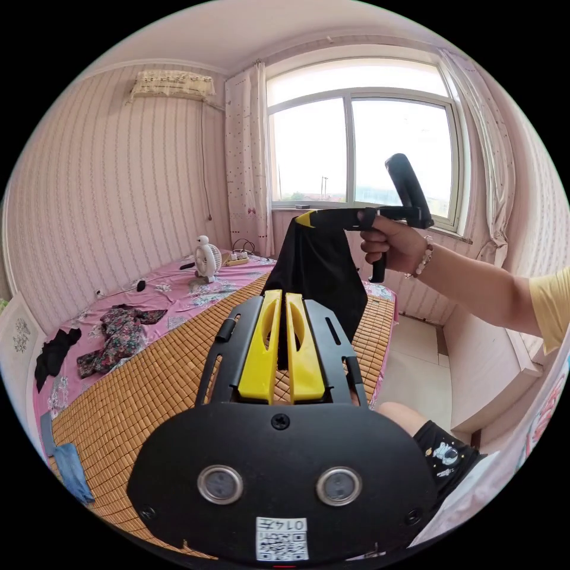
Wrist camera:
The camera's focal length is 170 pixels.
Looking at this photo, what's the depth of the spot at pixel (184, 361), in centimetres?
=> The depth is 58.2 centimetres.
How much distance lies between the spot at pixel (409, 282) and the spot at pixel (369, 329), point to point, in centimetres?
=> About 105.2 centimetres apart.
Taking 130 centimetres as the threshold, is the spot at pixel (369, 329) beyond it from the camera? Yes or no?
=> No
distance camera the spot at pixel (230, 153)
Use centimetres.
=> 161.1 centimetres.
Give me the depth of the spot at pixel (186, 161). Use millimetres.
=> It's about 1346 millimetres away.
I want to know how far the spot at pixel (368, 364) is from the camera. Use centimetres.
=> 55.0 centimetres.
